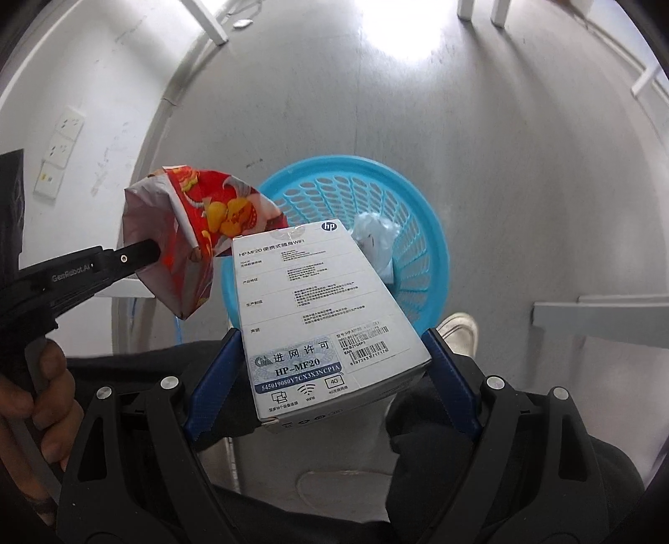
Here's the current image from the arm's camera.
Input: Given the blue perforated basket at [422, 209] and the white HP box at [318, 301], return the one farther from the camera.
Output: the blue perforated basket
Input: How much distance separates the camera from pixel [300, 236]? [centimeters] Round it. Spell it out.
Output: sixteen centimetres
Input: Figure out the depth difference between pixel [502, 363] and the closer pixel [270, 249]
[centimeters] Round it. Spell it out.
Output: twenty-nine centimetres
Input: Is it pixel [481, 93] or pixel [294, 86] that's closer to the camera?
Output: pixel [481, 93]
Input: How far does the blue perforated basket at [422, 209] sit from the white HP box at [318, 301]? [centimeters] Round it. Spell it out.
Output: nineteen centimetres
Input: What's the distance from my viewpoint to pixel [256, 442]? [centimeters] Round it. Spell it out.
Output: fifty-three centimetres
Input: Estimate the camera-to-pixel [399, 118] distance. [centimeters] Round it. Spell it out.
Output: fifty-five centimetres
